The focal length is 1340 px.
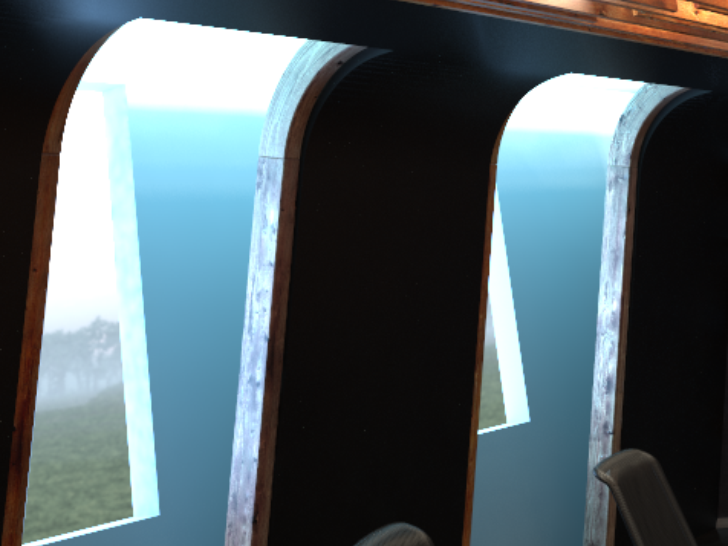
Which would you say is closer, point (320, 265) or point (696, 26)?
point (696, 26)

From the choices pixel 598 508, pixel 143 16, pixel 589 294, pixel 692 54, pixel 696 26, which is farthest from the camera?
pixel 589 294

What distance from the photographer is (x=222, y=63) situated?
800 cm

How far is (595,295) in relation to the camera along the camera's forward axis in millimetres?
10696

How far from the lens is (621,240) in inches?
359

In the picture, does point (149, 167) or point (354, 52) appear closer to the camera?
point (354, 52)

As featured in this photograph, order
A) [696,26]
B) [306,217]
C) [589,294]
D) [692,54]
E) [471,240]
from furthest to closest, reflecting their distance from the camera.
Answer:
1. [589,294]
2. [471,240]
3. [692,54]
4. [306,217]
5. [696,26]

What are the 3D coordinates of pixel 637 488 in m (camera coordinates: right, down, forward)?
(0.92, 0.72, 4.66)

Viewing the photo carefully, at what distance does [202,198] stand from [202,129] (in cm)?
40

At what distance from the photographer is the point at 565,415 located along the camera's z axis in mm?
10145

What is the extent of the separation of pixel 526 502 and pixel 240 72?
3.67 metres

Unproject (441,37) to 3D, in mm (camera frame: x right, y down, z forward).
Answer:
(342, -1062, 6087)

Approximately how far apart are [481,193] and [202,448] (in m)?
2.02

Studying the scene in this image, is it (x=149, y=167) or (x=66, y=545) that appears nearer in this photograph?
(x=66, y=545)

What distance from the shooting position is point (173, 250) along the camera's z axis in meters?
7.57

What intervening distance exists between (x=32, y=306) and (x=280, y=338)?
4.67ft

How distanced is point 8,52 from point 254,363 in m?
2.19

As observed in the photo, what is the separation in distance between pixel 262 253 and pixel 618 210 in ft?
10.9

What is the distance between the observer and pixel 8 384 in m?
5.60

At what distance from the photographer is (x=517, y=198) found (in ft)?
33.1

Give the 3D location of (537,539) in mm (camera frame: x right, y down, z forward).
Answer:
(1210, 1801, 9690)

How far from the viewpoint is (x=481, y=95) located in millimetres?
7337

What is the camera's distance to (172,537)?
7370 millimetres
